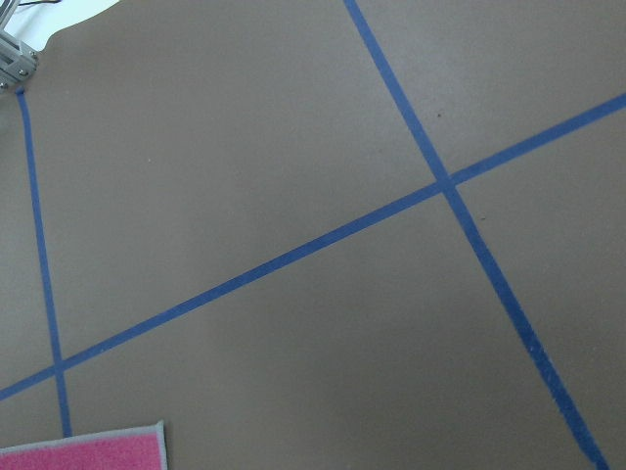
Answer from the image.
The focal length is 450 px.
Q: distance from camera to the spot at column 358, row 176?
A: 0.377 metres.
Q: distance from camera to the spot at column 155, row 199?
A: 0.447 metres.
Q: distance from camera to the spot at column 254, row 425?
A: 0.352 metres.
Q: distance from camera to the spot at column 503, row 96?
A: 0.353 metres.
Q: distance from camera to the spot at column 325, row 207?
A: 0.381 metres.
